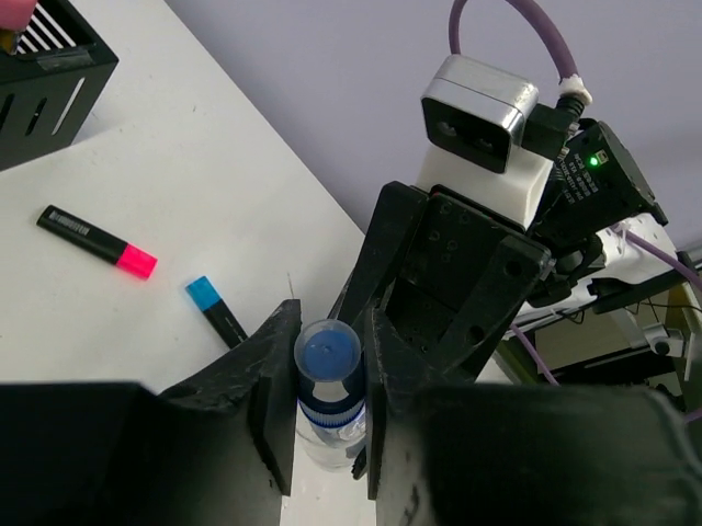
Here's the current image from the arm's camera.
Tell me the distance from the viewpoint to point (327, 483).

around 48.2 centimetres

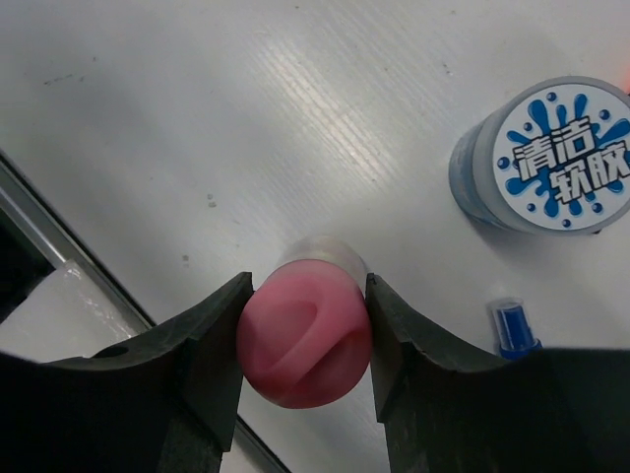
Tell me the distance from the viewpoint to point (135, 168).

around 24.6 centimetres

